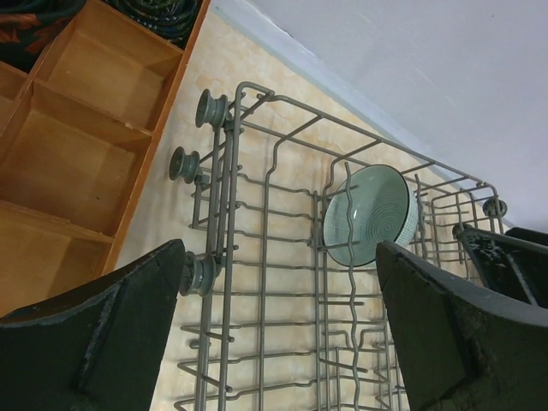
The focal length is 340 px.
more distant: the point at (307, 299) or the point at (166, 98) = point at (307, 299)
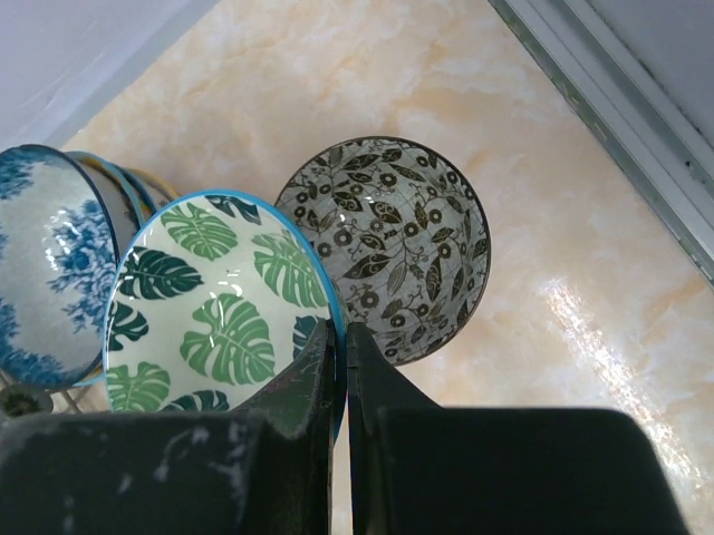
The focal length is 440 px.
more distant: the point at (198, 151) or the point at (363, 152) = point at (198, 151)
